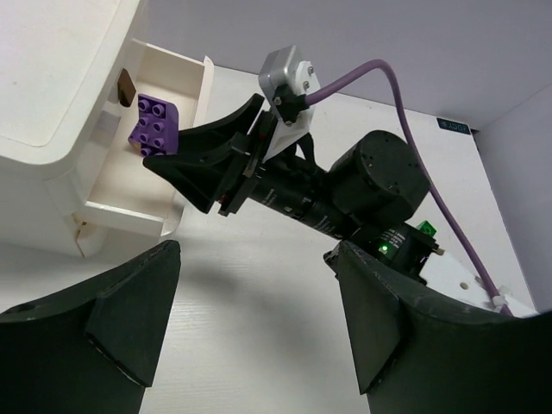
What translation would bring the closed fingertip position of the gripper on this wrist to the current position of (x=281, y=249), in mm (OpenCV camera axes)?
(25, 49, 414)

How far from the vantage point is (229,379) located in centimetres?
45.9

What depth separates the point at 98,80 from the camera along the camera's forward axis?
0.952 feet

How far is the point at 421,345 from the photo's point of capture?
6.7 centimetres

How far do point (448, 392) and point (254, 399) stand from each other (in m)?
0.461

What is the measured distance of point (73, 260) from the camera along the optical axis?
0.451 m

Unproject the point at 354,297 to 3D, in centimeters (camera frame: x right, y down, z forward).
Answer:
(3.0, 3.1, 11.9)

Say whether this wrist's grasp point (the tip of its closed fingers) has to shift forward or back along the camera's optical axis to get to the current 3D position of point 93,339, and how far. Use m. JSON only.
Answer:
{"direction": "back", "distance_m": 0.070}

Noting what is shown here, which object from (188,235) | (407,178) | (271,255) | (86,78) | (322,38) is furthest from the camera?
(322,38)

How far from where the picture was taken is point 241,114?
0.994 feet

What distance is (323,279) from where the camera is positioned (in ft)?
1.864

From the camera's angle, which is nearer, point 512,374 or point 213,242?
point 512,374

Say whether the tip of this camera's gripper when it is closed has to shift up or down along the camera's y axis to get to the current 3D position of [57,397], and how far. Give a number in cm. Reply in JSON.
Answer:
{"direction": "down", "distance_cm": 2.2}

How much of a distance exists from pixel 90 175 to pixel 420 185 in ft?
1.002

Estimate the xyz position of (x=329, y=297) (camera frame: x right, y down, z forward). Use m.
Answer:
(0.100, 0.145, 0.559)

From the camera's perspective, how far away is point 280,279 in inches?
21.36

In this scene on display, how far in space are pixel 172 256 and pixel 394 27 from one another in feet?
2.135

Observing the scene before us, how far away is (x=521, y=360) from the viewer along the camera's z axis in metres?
0.045

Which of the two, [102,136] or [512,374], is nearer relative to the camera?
[512,374]

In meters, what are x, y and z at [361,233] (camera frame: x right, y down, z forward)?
(0.083, 0.021, 0.304)

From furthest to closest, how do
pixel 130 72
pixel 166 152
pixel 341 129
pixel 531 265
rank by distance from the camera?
pixel 531 265 > pixel 341 129 > pixel 130 72 > pixel 166 152

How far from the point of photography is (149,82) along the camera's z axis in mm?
495

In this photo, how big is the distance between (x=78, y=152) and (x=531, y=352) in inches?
12.11

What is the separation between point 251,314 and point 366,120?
1.660ft

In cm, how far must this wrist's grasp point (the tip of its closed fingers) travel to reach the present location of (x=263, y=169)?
14.8

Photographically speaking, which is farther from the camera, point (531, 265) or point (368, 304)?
point (531, 265)

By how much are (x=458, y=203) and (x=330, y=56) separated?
432 millimetres
